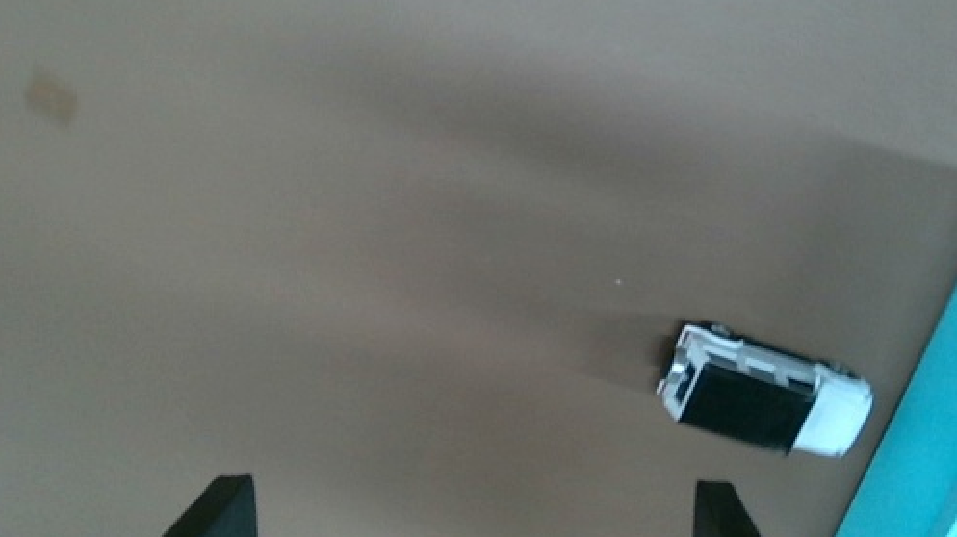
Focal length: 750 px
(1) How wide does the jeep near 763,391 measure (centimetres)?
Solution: Roughly 6.0 centimetres.
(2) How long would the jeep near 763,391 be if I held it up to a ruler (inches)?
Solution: Roughly 4.9 inches.
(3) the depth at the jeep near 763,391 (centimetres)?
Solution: Roughly 42.3 centimetres.
